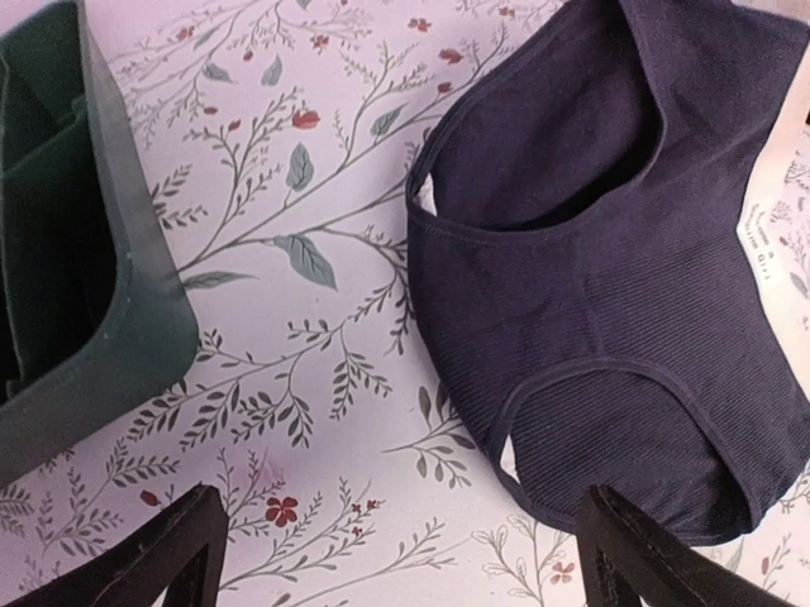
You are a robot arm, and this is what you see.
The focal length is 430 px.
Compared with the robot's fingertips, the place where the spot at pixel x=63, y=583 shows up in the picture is lower.
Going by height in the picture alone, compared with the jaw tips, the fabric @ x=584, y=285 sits higher.
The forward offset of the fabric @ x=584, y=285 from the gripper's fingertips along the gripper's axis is 12 cm.
